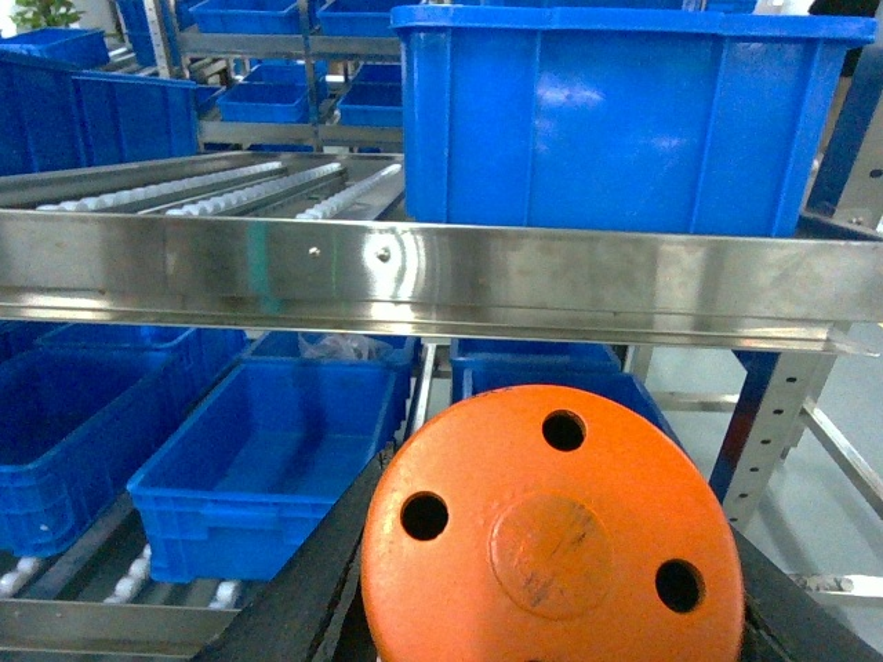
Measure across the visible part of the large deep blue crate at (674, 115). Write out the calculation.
Physical span: about 32.0 cm
Edges: (403, 105), (824, 122)
Span in the image = sqrt((824 - 403)^2 + (122 - 105)^2) = 421 px
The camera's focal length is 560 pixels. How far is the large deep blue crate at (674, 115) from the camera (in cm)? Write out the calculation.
Distance = focal length * physical span / span in the image = 560 * 32.0 / 421 = 42.6 cm
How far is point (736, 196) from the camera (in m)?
0.438
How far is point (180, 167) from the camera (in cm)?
102.2
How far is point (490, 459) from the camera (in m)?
0.068
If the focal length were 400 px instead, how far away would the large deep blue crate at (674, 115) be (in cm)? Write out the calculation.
Distance = focal length * physical span / span in the image = 400 * 32.0 / 421 = 30.4 cm
